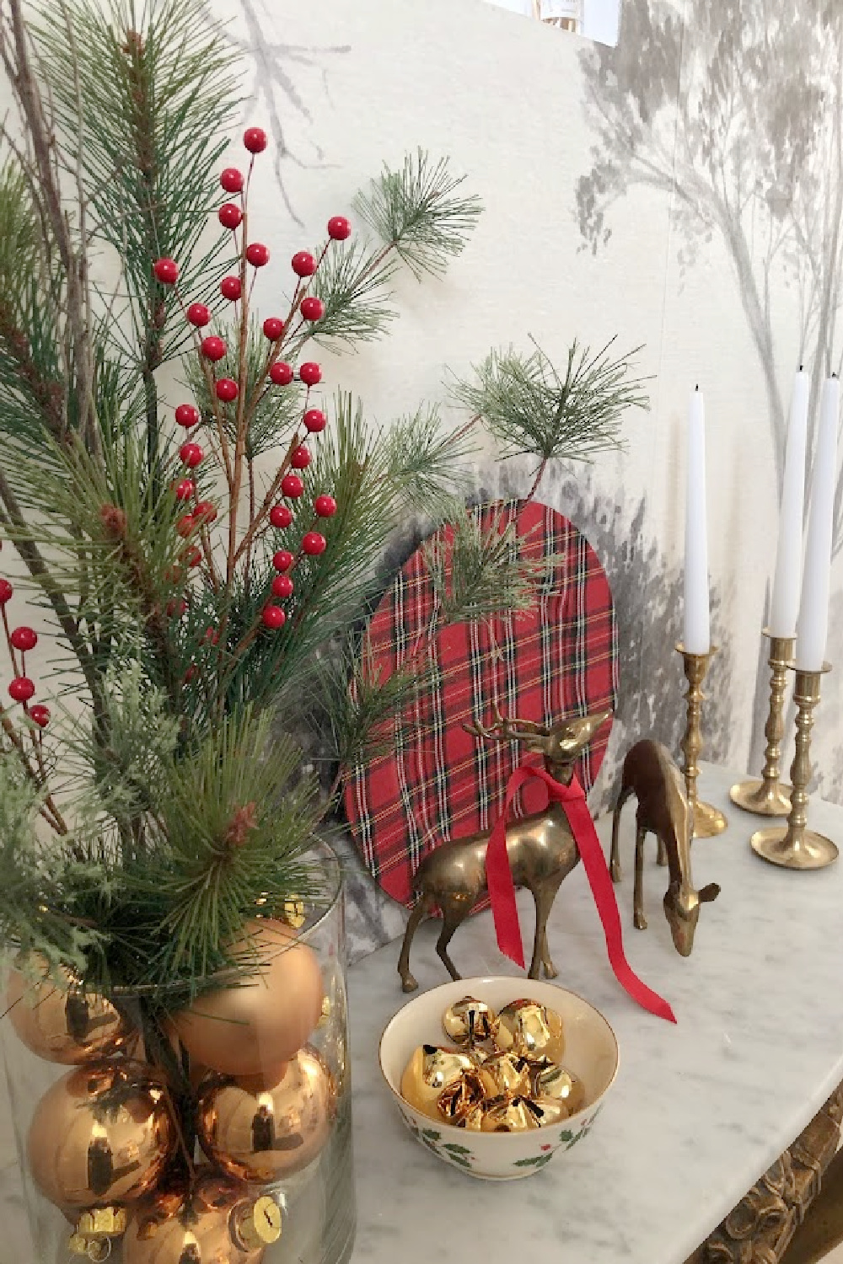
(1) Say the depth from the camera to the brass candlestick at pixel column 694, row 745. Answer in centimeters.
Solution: Roughly 118.4 cm
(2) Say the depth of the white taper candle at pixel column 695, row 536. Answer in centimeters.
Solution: Roughly 114.6 cm
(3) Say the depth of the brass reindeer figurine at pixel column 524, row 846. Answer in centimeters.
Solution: Roughly 94.4 cm
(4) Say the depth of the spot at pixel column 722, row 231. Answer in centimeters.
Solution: Roughly 123.1 cm
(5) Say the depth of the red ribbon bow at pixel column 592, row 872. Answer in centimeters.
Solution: Roughly 94.6 cm
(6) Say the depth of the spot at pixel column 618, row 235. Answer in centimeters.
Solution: Roughly 110.9 cm
